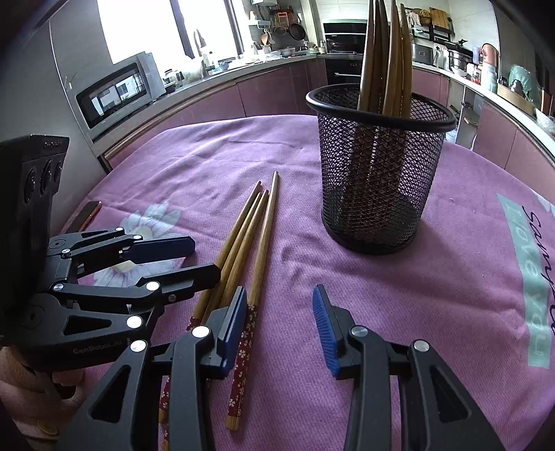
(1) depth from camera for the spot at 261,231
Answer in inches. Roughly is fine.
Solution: 6 in
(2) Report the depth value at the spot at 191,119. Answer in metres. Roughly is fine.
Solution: 0.67 m
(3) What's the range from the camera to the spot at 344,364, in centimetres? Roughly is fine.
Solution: 6 cm
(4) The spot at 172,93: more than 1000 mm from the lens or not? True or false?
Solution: false
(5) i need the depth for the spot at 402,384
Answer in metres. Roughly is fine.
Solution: 0.06 m
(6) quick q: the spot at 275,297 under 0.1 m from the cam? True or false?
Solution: false
